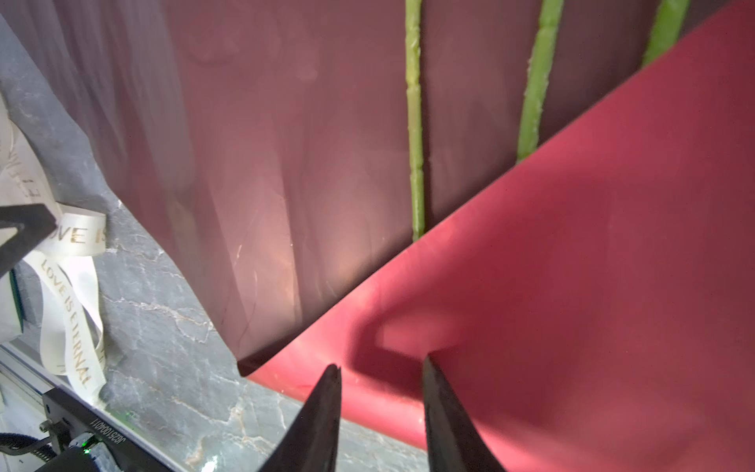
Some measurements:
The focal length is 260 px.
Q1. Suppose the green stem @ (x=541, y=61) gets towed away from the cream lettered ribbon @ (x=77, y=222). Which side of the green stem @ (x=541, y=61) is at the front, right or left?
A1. Right.

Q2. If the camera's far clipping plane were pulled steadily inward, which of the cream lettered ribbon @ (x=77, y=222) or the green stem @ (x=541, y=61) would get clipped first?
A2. The cream lettered ribbon.

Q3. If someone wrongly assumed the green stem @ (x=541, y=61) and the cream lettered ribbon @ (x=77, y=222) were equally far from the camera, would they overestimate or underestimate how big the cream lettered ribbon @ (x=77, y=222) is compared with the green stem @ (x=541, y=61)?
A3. Underestimate.

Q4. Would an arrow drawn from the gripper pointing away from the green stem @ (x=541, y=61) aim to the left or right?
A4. Left.

